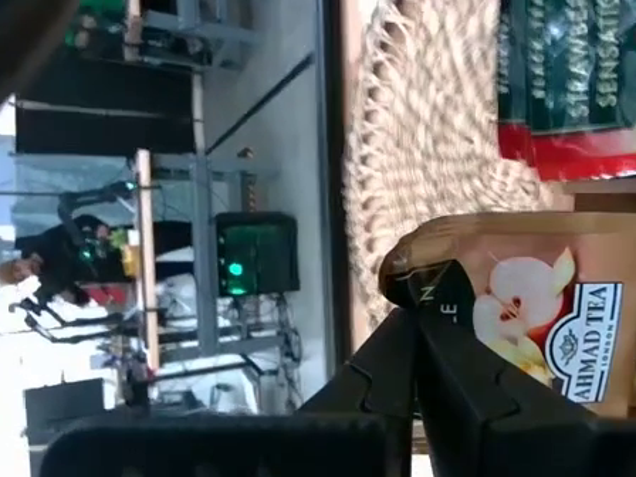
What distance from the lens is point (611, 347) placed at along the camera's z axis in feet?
0.344

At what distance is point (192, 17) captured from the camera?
9.654 ft

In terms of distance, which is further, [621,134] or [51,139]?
[51,139]

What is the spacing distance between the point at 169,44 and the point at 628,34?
11.695 ft

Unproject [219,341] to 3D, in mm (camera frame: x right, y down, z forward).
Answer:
(-553, 591, 2706)

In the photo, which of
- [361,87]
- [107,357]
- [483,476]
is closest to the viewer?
[483,476]

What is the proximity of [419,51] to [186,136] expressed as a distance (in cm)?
389.6

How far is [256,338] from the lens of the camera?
9.461ft

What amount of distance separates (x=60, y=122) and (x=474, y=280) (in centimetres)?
410.1

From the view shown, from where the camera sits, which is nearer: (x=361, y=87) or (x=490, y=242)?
(x=490, y=242)

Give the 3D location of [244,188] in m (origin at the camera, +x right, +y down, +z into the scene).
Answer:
(-0.457, -0.322, 3.049)

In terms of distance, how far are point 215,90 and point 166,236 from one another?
1834 mm

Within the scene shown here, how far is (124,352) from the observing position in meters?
3.018

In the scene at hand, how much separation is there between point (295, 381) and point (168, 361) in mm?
720

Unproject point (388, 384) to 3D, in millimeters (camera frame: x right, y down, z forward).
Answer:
(11, 22, 67)

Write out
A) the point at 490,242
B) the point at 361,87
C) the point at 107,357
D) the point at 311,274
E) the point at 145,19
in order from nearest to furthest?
the point at 490,242, the point at 361,87, the point at 311,274, the point at 145,19, the point at 107,357

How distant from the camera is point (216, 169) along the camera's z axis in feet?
9.704

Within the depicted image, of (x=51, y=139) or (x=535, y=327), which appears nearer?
(x=535, y=327)

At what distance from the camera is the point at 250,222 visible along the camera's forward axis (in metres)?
2.561

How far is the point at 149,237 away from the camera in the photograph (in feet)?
8.375

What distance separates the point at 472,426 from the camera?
0.196ft

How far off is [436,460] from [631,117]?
0.090 m

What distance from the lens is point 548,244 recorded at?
0.100m
